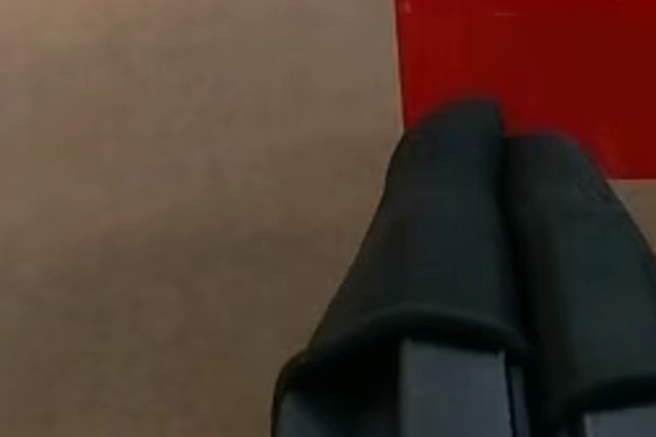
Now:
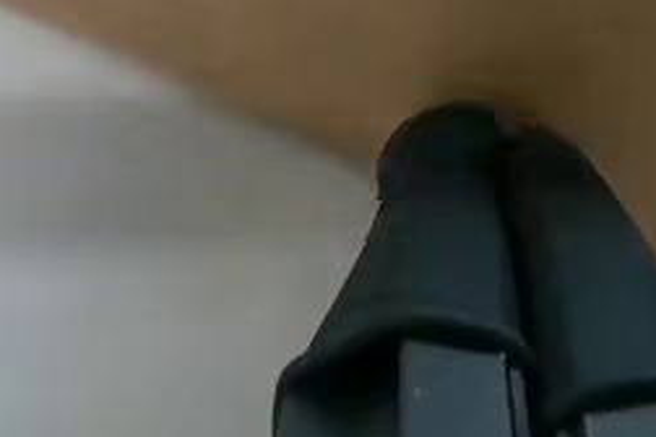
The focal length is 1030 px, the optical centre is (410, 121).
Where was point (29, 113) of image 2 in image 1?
out of view
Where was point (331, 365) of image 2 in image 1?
on the gripper
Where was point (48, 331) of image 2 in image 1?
out of view
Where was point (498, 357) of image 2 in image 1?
on the gripper
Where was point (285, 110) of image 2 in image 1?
out of view
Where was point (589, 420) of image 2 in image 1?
on the gripper
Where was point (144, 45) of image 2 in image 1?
out of view
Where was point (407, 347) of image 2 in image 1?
on the gripper
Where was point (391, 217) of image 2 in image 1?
on the gripper
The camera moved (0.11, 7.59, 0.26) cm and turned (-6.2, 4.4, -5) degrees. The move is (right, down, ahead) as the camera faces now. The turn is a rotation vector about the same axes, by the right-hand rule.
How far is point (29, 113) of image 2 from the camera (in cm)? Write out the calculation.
Match in image 1: out of view, so can't triangulate
Depth by eye ≈ 10.9 cm
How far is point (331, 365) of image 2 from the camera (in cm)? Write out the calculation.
Match in image 1: it moves with the camera, so can't triangulate
Depth by eye ≈ 6.2 cm
